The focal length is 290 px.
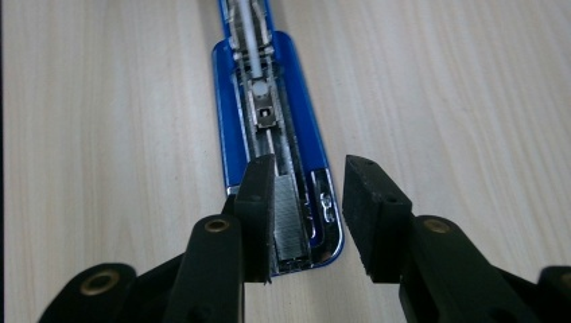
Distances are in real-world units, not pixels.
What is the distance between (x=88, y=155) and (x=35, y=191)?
0.03 meters

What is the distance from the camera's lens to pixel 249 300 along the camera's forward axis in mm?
155

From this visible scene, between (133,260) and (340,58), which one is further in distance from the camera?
(340,58)

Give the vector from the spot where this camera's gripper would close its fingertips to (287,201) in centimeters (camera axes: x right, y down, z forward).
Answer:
(-0.8, 1.3, 2.7)

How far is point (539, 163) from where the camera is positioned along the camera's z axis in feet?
0.55

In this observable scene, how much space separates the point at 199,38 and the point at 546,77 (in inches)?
8.41

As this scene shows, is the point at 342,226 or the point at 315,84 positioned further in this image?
the point at 315,84

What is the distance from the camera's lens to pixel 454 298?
4.9cm

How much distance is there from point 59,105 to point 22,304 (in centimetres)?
11.1

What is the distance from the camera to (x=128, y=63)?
177 mm

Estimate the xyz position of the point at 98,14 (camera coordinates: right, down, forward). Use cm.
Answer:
(-11.7, -9.3, 18.3)

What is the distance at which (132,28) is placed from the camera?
0.595 feet

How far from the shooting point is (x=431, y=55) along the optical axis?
0.18 metres

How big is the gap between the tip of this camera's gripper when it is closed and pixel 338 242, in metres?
0.05

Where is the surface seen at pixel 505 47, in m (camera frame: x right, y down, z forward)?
(0.138, -0.071, 0.181)

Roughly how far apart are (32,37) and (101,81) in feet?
0.18

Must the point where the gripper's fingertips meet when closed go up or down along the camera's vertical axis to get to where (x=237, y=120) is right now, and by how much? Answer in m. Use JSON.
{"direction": "up", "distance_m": 0.028}

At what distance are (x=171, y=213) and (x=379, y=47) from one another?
0.517 ft

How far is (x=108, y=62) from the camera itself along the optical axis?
17.7 cm

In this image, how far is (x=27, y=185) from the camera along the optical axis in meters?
0.17

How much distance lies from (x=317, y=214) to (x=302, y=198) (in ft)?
0.04

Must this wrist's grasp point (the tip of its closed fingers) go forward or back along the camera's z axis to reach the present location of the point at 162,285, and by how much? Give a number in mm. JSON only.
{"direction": "back", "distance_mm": 50}

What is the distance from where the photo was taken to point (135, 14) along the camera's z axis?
0.18m

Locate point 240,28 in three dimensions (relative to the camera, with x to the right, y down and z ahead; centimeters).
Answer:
(-2.3, -6.7, 14.8)

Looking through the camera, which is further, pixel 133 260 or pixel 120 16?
pixel 120 16
